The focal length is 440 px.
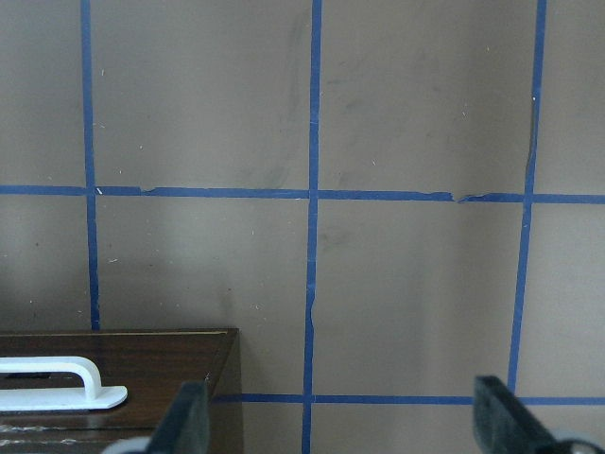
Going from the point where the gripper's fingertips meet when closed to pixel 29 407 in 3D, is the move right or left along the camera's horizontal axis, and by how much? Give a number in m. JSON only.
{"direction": "left", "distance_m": 0.235}

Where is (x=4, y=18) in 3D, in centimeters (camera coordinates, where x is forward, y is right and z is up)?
(45.6, -31.4, 22.1)

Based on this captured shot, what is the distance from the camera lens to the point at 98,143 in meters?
0.47

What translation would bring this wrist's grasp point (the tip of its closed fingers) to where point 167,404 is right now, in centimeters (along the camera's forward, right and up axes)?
(20.5, -12.6, -8.9)

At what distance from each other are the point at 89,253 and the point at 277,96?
27.2cm

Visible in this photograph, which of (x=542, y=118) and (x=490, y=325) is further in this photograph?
(x=490, y=325)

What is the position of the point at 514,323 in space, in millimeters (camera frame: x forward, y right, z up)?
(503, 242, -109)

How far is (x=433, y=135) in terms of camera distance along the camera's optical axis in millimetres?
475

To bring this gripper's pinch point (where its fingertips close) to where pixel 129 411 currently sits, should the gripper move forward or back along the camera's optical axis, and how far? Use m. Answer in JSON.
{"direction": "forward", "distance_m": 0.197}

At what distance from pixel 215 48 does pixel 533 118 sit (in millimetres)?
349

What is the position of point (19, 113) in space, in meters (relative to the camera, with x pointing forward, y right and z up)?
(0.469, -0.306, 0.124)

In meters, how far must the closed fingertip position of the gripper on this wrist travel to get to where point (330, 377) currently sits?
0.37

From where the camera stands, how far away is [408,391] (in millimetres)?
513

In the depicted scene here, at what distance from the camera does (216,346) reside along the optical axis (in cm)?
45.8

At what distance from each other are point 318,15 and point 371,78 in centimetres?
8.5

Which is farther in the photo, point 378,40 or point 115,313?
point 115,313

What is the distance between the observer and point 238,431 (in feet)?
1.69

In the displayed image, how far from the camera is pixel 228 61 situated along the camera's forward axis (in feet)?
1.52

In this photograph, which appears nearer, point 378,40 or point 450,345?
point 378,40

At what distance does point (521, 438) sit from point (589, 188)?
1.523ft

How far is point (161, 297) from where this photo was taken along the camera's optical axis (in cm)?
49.7

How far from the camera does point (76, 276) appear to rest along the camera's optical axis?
0.49 metres

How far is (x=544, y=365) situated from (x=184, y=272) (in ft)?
1.41

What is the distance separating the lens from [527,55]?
0.46m

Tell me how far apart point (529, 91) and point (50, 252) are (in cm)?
55.3
